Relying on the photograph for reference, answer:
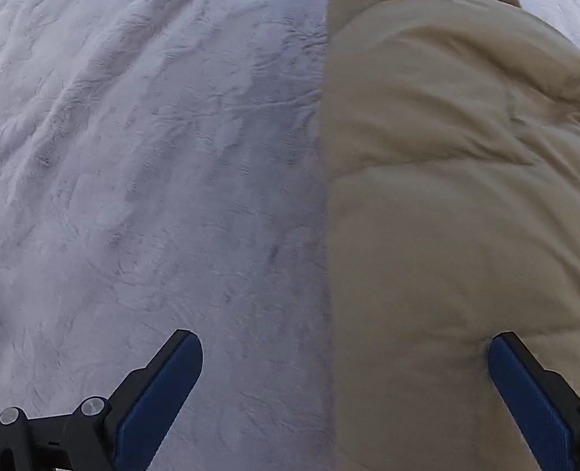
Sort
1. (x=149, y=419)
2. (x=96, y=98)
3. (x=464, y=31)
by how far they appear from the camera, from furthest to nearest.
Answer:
1. (x=96, y=98)
2. (x=464, y=31)
3. (x=149, y=419)

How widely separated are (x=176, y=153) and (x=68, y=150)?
0.307 feet

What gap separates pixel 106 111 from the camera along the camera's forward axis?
0.230 meters

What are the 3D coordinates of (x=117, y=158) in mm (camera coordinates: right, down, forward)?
(-125, -54, 222)

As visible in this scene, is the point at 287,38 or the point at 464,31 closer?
the point at 464,31

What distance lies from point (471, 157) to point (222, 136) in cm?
16.5

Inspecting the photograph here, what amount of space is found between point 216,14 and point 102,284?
23.3cm

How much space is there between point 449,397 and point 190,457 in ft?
0.533

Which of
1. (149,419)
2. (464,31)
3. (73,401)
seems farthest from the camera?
(73,401)

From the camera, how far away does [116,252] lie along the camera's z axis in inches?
8.15

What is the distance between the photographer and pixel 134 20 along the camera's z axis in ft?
0.825

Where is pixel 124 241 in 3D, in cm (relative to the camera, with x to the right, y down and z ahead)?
(-10.9, 0.4, 20.9)

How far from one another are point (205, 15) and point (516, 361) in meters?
0.320

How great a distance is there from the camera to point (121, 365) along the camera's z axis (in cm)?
18.9

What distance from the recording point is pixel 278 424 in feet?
0.614

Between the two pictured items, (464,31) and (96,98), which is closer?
(464,31)

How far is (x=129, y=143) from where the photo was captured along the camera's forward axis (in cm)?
22.5

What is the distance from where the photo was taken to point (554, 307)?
97mm

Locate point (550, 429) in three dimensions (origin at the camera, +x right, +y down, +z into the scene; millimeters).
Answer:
(58, 46, 53)

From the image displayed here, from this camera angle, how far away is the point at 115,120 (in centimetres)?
22.8

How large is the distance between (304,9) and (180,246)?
0.711ft

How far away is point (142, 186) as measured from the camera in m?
0.220

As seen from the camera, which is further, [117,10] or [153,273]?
[117,10]
